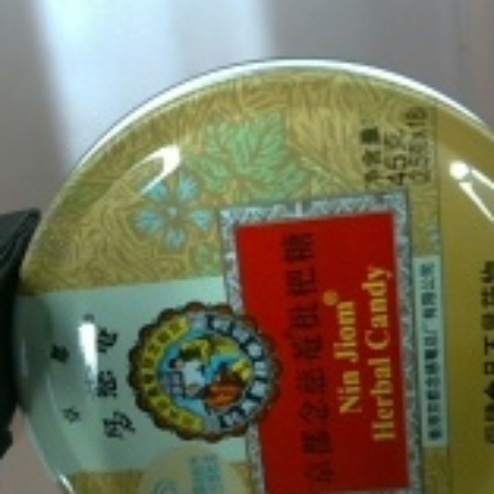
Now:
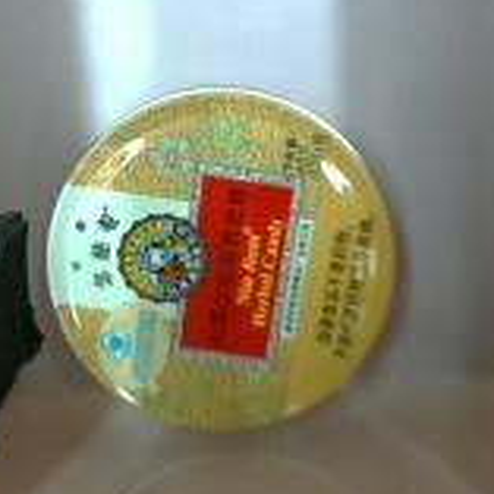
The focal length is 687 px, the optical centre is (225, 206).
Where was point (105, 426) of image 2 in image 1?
hidden
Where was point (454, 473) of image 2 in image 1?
hidden
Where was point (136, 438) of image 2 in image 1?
hidden
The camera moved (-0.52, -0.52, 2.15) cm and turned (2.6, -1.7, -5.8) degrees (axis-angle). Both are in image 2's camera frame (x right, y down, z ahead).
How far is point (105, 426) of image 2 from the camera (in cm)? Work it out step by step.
Match in image 1: hidden, so can't triangulate
Depth ~ 16.5 cm
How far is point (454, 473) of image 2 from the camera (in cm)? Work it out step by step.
Match in image 1: hidden, so can't triangulate
Depth ~ 17.2 cm
